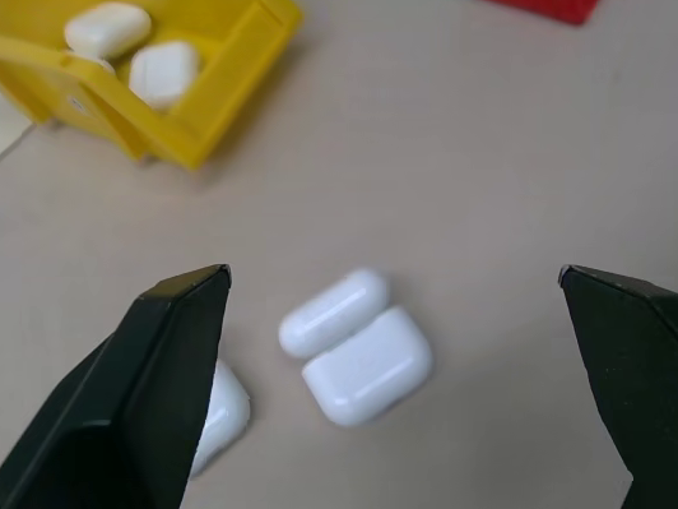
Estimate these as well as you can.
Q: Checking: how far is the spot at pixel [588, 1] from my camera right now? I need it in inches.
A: 10 in
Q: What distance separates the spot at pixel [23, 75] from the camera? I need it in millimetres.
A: 260 mm
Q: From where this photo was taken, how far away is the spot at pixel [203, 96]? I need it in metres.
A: 0.25 m
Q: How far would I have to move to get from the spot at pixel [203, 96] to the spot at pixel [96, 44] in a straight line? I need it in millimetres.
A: 114 mm
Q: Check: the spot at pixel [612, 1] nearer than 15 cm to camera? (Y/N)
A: N
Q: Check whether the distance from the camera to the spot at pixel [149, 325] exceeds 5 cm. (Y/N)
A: Y
